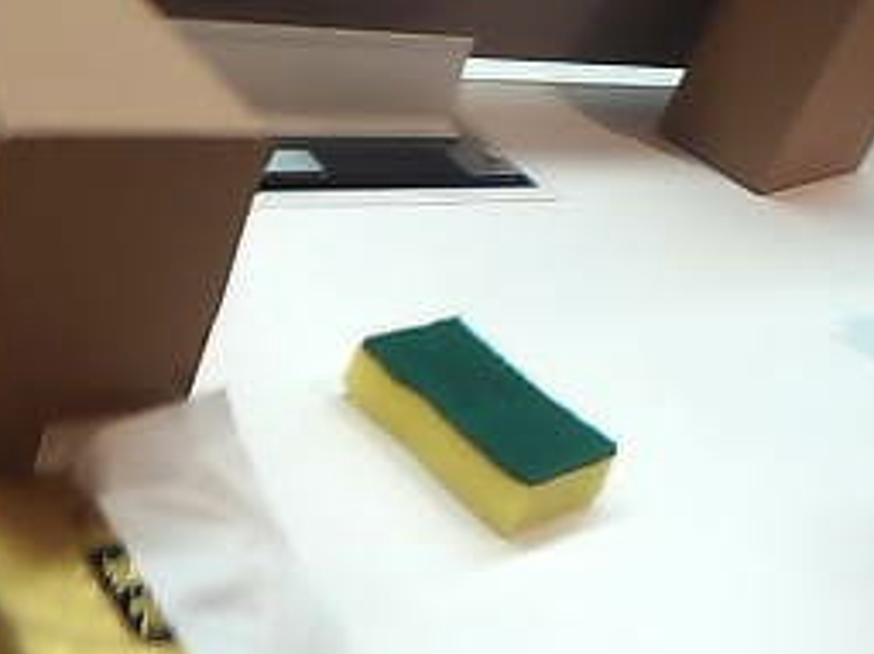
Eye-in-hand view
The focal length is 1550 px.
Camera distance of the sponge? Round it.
0.65 meters
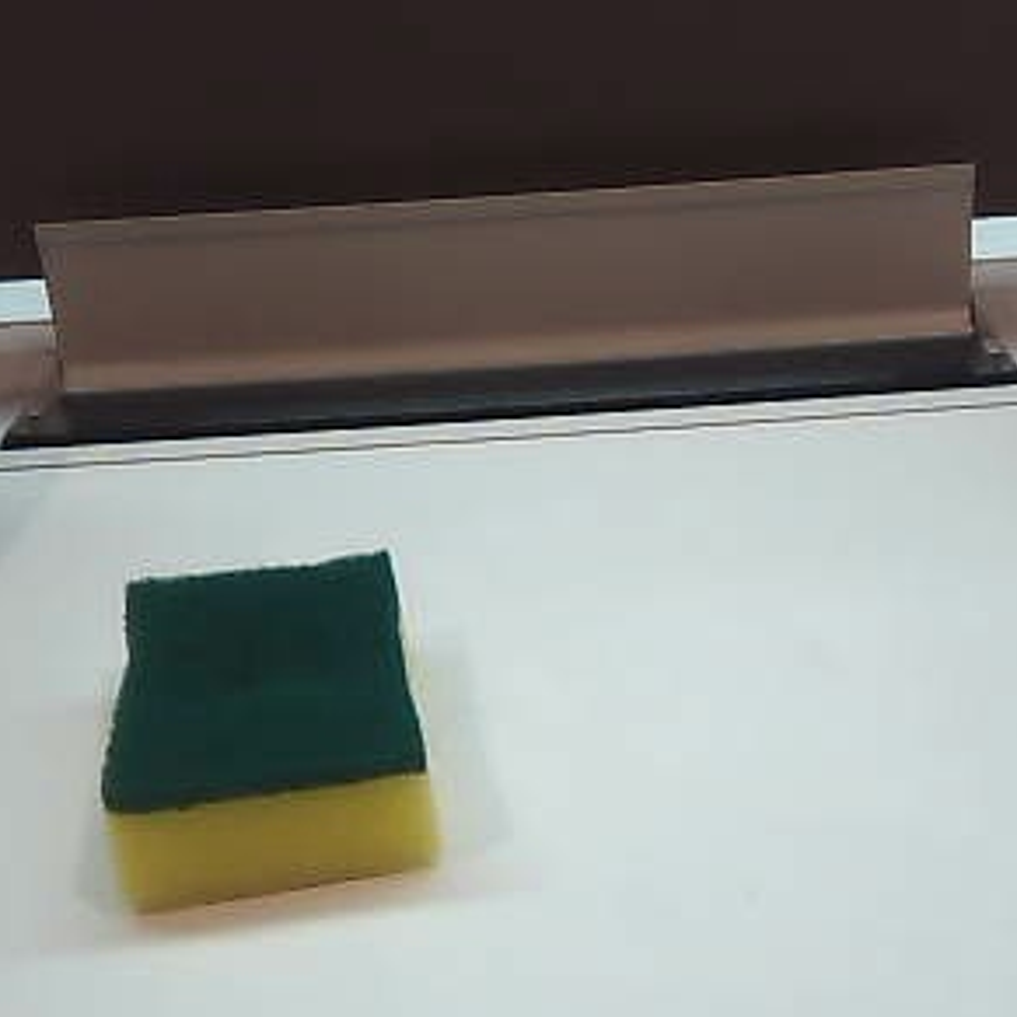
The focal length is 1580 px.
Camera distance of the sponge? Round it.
0.35 meters
